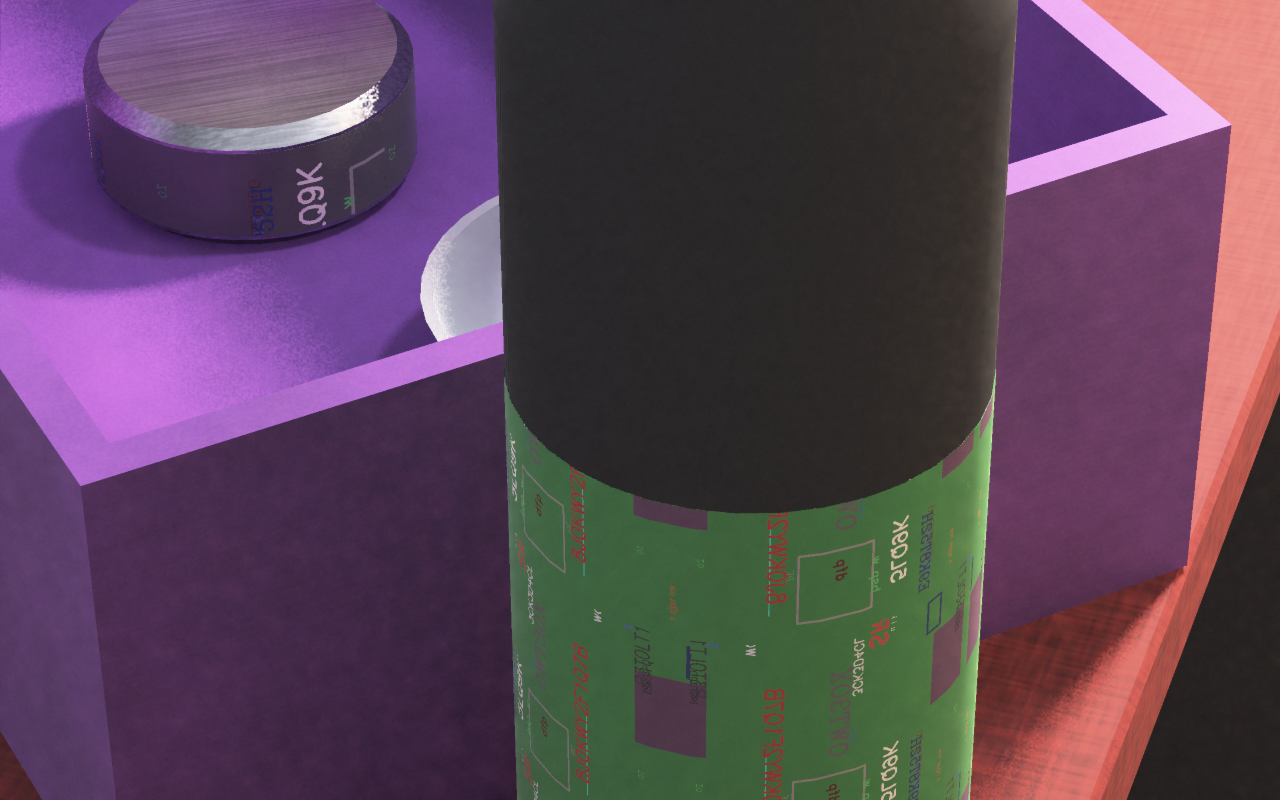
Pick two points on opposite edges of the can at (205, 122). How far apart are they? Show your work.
True size ≈ 8.4 cm
Edges: (88, 122), (416, 122)
Apparent size = 416 - 88 = 328 px
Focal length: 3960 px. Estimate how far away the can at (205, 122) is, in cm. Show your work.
Depth = focal length * true size / apparent size = 3960 * 8.4 / 328 = 101.4 cm
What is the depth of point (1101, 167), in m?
0.823
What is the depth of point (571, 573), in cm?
69.9
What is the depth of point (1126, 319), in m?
0.852
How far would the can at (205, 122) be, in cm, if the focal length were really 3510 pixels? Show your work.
Depth = focal length * true size / apparent size = 3510 * 8.4 / 328 = 89.9 cm
